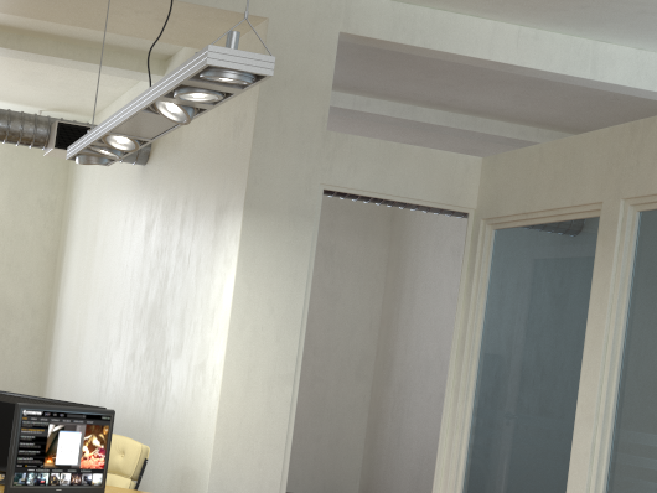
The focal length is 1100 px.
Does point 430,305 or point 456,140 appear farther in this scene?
point 430,305

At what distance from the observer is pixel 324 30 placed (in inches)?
327

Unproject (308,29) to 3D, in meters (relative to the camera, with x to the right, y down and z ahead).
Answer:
(-0.16, -1.56, 8.27)

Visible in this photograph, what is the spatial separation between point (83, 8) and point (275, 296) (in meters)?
2.57

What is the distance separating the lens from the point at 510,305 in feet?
27.2

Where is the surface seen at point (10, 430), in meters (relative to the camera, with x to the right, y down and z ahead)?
(-1.87, 1.11, 6.40)

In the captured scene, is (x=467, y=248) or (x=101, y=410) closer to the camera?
(x=101, y=410)

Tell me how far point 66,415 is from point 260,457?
2.32 m

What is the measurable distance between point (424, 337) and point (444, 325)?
1.52ft

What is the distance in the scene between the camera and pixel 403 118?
38.1 feet

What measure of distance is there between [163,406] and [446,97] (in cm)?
426

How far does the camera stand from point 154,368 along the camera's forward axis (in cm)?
939

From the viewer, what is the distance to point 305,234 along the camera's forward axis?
8178 millimetres

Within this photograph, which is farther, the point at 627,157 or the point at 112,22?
the point at 112,22

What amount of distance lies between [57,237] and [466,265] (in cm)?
715

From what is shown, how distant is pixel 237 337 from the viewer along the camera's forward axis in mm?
7918

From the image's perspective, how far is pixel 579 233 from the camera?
25.5 feet

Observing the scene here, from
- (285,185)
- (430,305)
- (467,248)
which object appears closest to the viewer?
(285,185)

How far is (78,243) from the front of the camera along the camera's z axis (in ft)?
43.0

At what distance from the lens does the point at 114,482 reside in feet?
25.2

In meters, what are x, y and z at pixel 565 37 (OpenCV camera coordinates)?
(1.69, -1.55, 9.13)

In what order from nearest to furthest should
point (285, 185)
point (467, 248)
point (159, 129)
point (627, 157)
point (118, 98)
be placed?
point (159, 129)
point (627, 157)
point (285, 185)
point (467, 248)
point (118, 98)

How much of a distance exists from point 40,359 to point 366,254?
15.9 ft
